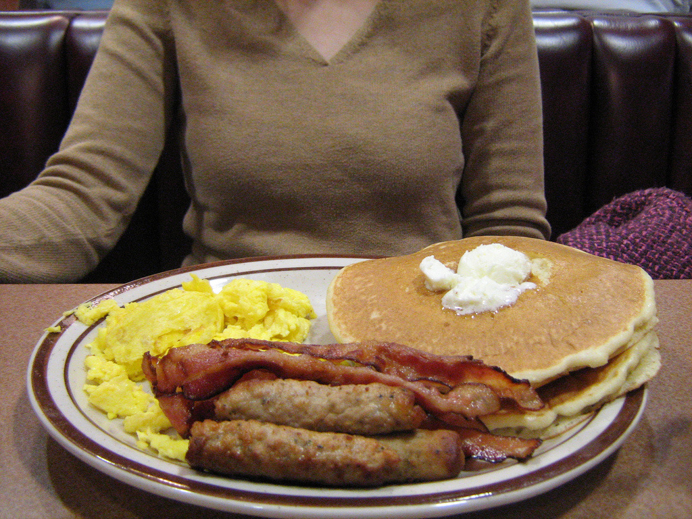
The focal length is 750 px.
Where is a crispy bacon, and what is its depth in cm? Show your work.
Pixel: (330, 367)
Edges: (142, 367), (530, 386)
Span in pixels = √((530 − 142)² + (386 − 367)²) = 388 px
Physical span ≈ 15.5 cm
Distance = focal length × physical span ÷ span in pixels = 750 × 15.5 ÷ 388 = 30.0 cm
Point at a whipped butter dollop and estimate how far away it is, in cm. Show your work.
Pixel: (480, 278)
Edges: (426, 285), (530, 272)
Span in pixels = √((530 − 426)² + (285 − 272)²) = 105 px
Physical span ≈ 5.2 cm
Distance = focal length × physical span ÷ span in pixels = 750 × 5.2 ÷ 105 = 37.1 cm
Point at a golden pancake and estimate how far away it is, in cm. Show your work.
Pixel: (512, 334)
Edges: (326, 303), (653, 314)
Span in pixels = √((653 − 326)² + (314 − 303)²) = 327 px
Physical span ≈ 15.2 cm
Distance = focal length × physical span ÷ span in pixels = 750 × 15.2 ÷ 327 = 34.9 cm
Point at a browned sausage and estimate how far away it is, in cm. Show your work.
Pixel: (322, 453)
Edges: (189, 447), (463, 461)
Span in pixels = √((463 − 189)² + (461 − 447)²) = 274 px
Physical span ≈ 9.9 cm
Distance = focal length × physical span ÷ span in pixels = 750 × 9.9 ÷ 274 = 27.1 cm
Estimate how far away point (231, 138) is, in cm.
49.5
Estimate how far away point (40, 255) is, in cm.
46.9
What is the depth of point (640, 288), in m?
0.350
